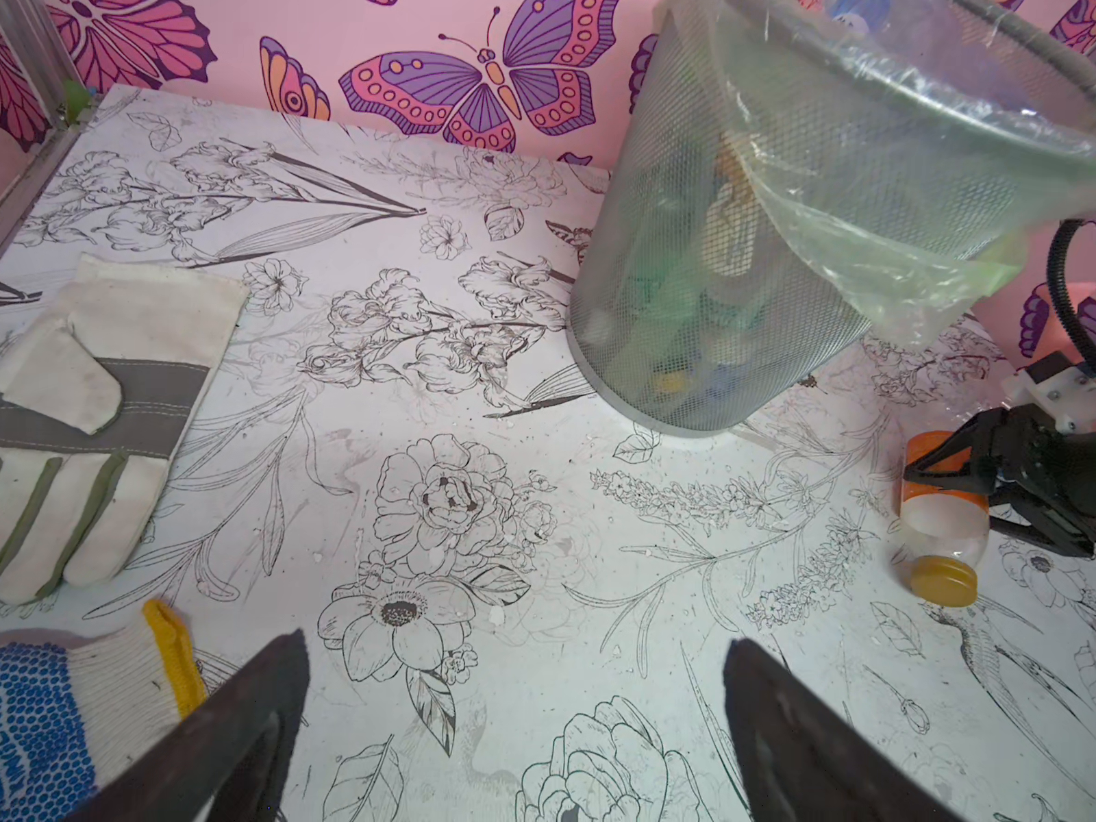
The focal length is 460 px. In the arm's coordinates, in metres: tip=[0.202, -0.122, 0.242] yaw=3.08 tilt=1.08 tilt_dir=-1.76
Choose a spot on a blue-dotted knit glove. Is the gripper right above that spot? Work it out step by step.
Blue-dotted knit glove: pixel (4, 726)
Where the gripper would land: (428, 712)
Offset right in the image ≈ -0.211 m
Offset up in the image ≈ -0.009 m
Image right, in the arm's axes = (cos(yaw), sin(yaw)) = (cos(3.08), sin(3.08)) = (-0.998, 0.062)
Image up, in the arm's axes = (-sin(yaw), cos(yaw)) = (-0.062, -0.998)
Move = offset right · image right + offset up · image up = -0.211 · (-0.998, 0.062) + (-0.009) · (-0.062, -0.998) = (0.211, -0.004) m
Target = tip + move = (0.202, -0.122) + (0.211, -0.004) = (0.413, -0.126) m
Distance to move = √(0.211² + (-0.004)²) = 0.211 m
Lined up (within 0.02 m)? 0.211 ≥ 0.02, so no
